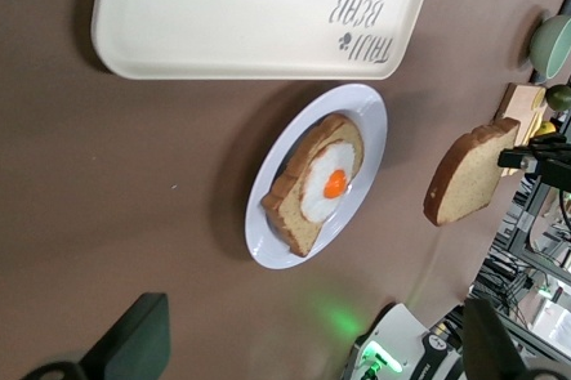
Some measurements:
gripper to the plate at (357, 102) move?? left right up down fwd back Answer: About 0.8 inches right, 2.5 inches up and 14.8 inches forward.
You're trying to reach the slice at (294, 196). Move left or right? Answer: I'd say left.
Is the slice at (294, 196) beyond where the jaws end up after a 30 inches advance along their pointing direction? (yes/no) Answer: no
Fingertips to the fried egg: how far? Answer: That's about 13.5 inches.
